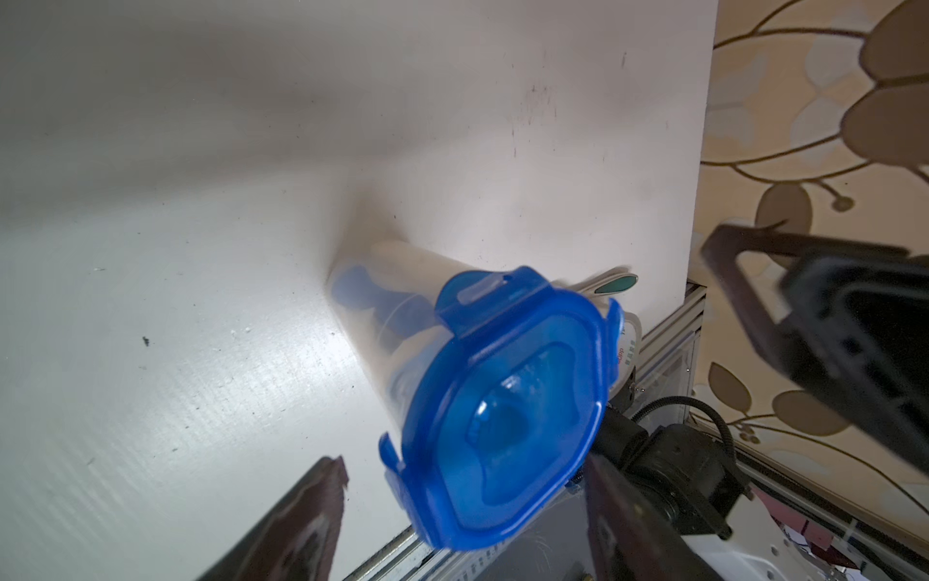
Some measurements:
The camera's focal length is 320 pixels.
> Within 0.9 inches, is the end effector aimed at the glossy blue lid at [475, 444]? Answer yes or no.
yes
